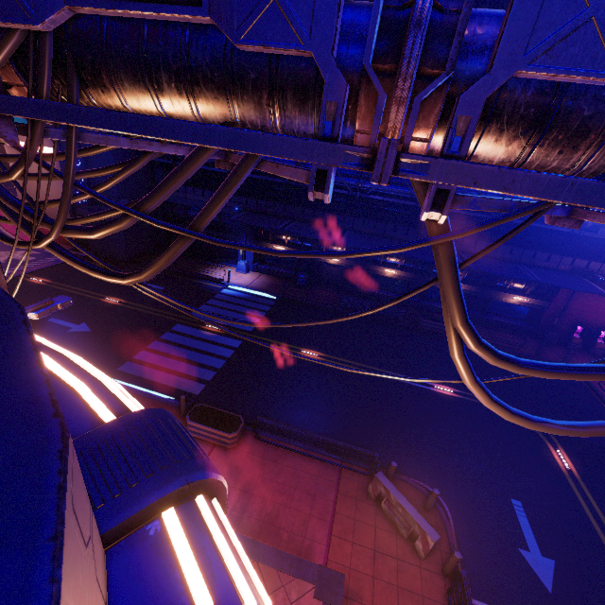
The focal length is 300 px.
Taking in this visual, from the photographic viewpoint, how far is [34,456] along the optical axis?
73cm

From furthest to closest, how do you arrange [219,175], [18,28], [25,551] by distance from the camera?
1. [219,175]
2. [18,28]
3. [25,551]

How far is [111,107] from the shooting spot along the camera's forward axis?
12.6 ft

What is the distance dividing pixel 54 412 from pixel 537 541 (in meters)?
15.5

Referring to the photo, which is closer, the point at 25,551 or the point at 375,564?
the point at 25,551

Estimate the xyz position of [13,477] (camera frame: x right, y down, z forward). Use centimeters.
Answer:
(-64, 39, 67)

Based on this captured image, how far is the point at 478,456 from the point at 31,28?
17.8m

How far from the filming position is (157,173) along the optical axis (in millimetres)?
28312

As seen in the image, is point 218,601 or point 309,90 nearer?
point 218,601

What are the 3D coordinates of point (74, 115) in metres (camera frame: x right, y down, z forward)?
(-2.40, -1.96, 3.18)

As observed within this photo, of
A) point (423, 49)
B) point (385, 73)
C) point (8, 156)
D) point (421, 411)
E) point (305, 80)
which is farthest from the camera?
point (421, 411)

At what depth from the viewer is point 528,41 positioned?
214cm

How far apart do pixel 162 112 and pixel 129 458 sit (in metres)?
3.91

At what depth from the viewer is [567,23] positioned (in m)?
2.05

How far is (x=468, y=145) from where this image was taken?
246 centimetres

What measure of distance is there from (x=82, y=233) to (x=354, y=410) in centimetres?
1351

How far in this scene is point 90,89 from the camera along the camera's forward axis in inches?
144

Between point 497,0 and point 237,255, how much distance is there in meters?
41.9

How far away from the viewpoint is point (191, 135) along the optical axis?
296 cm

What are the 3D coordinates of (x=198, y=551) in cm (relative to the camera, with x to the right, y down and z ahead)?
(-40, 96, 117)

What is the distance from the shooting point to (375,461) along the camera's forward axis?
11375 mm

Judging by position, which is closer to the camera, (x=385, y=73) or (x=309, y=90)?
(x=385, y=73)

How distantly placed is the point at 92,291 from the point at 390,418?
2176 centimetres
